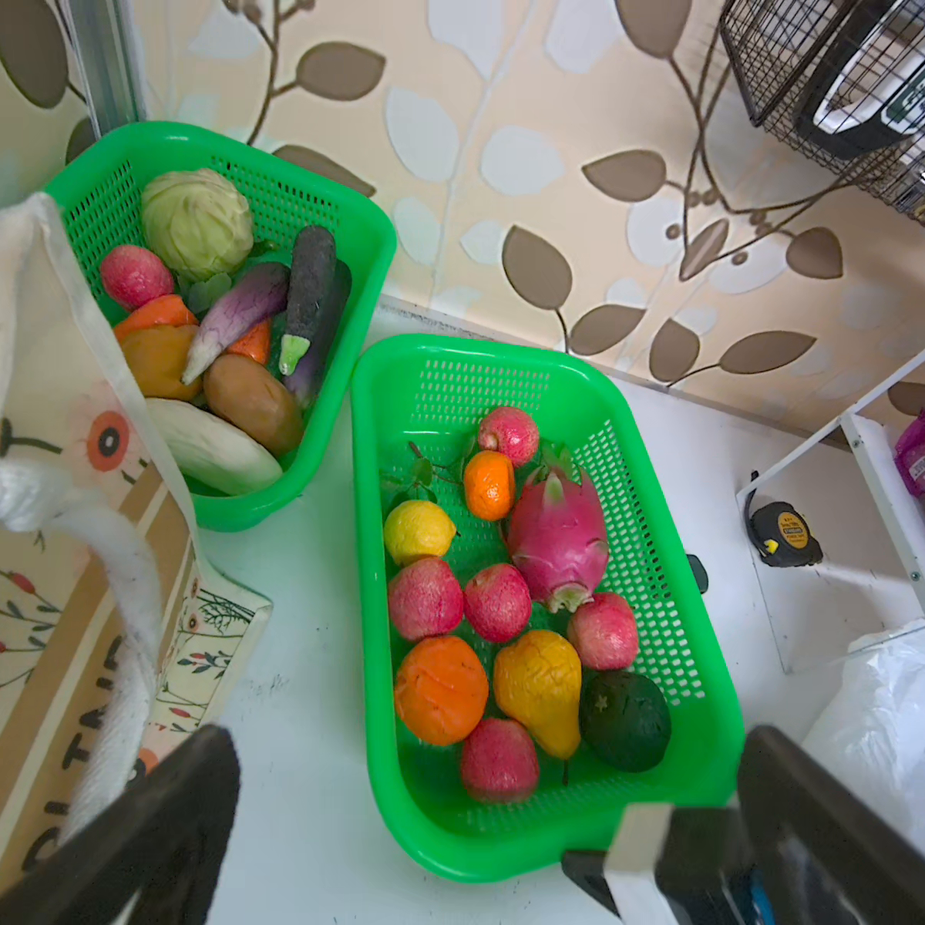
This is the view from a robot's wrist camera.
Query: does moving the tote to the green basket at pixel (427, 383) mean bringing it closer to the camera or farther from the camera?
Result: Farther
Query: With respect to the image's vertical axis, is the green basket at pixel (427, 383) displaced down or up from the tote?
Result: Up
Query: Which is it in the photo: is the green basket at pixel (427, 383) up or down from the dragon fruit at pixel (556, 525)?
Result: Up
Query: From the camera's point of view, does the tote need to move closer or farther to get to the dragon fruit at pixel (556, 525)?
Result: Farther
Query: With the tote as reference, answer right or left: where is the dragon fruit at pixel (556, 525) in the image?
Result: Right
